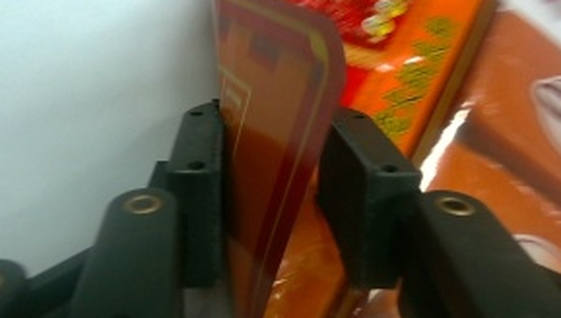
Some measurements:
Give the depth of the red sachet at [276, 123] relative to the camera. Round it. 8 cm
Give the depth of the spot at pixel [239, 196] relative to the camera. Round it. 9 cm
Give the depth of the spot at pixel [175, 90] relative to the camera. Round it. 11 cm
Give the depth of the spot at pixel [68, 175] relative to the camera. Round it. 9 cm
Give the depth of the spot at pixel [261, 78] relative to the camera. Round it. 8 cm
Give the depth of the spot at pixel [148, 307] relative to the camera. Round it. 5 cm
